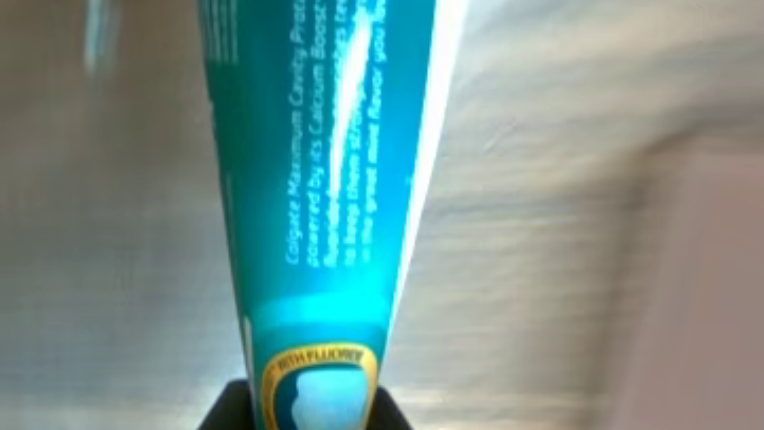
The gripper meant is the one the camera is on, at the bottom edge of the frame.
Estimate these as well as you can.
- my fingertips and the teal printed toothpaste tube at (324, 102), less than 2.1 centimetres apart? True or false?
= false
